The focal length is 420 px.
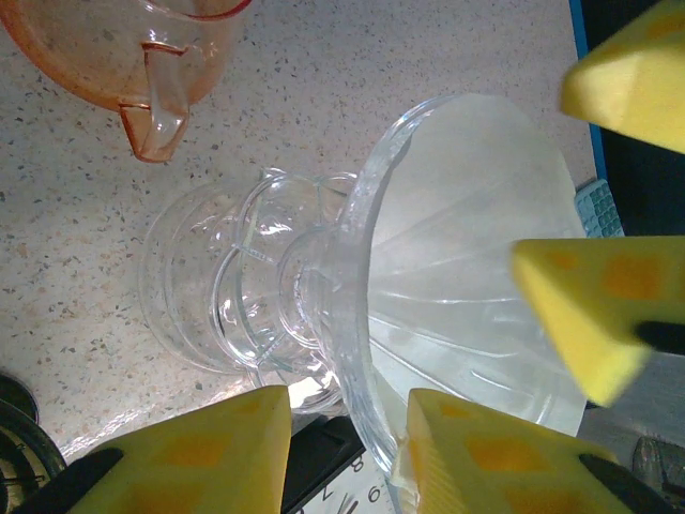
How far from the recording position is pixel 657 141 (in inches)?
5.33

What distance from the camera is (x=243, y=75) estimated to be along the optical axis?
10.02 inches

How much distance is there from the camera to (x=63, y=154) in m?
0.20

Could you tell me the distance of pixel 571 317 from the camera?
0.280 feet

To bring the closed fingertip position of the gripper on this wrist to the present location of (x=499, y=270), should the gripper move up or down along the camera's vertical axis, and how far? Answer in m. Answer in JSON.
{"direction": "up", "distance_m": 0.029}

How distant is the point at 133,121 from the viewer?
188mm

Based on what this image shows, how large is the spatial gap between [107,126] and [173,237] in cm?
6.4

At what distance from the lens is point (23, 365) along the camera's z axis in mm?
185

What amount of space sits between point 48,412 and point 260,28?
0.799 feet

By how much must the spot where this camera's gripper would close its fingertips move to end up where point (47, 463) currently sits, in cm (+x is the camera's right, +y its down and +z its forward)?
(-9.0, 2.8, 3.1)

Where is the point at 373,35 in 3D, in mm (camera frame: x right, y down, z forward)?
(24, -172, 322)

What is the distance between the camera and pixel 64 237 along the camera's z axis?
0.20m

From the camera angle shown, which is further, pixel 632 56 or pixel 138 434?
pixel 632 56

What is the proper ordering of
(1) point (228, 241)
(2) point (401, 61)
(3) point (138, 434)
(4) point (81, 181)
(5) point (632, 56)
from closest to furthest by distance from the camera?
(3) point (138, 434) → (5) point (632, 56) → (4) point (81, 181) → (1) point (228, 241) → (2) point (401, 61)

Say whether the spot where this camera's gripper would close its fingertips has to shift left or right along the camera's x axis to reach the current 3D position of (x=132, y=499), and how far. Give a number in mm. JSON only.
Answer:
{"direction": "left", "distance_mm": 30}

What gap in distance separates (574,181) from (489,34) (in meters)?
0.23

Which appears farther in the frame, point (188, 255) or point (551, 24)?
point (551, 24)

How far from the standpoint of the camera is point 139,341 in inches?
8.48

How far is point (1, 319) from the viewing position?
0.18 m

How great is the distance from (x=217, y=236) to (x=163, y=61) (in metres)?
0.11

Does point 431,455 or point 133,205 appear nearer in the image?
point 431,455

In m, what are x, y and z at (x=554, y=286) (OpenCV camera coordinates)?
(0.045, 0.006, 0.088)

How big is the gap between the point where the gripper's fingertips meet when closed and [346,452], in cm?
18.0

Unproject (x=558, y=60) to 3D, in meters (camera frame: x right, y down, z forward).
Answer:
(0.273, -0.247, 0.521)

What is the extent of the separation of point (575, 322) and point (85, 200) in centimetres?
21.3

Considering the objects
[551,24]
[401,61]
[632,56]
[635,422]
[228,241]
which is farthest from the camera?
[551,24]

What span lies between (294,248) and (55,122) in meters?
0.14
